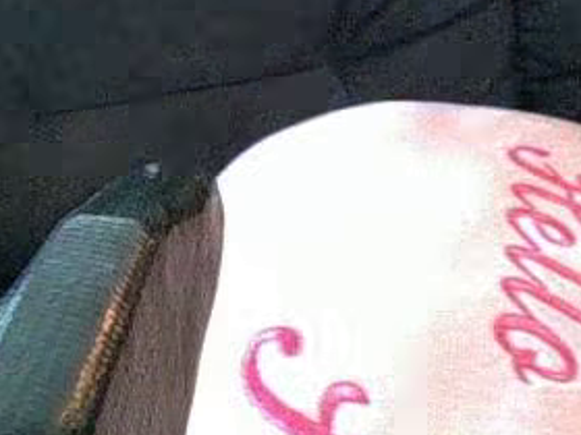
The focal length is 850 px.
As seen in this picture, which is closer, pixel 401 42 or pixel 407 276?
pixel 407 276

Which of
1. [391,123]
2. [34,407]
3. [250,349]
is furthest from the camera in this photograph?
[391,123]

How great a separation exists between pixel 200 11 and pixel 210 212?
49.2 centimetres

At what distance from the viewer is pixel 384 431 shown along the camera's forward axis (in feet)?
0.839

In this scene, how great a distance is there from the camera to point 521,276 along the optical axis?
0.981 feet

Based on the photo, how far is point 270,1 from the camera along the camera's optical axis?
56.4cm

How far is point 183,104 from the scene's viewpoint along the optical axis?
58.5 cm

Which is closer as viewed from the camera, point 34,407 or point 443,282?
point 34,407

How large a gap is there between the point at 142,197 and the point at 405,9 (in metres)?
0.518

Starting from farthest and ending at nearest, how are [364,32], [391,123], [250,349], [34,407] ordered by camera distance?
[364,32] > [391,123] > [250,349] > [34,407]

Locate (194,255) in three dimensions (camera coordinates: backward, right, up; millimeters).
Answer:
(-88, -10, -4)

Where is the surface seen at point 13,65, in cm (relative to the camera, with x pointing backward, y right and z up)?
(-57.9, -18.7, 10.5)

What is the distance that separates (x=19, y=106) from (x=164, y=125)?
10.0cm

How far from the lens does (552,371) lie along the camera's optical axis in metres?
0.264

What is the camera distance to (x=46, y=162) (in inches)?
23.66

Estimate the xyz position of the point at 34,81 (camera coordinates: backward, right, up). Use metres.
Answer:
(-0.583, -0.174, 0.094)

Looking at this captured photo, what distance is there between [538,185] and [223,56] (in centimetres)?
28.8

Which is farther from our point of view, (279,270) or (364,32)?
(364,32)

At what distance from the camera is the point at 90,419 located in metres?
0.062

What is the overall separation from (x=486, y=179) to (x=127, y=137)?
312mm

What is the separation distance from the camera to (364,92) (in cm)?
58.4

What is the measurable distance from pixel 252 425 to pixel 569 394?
0.100m

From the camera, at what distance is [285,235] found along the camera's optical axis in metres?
0.342
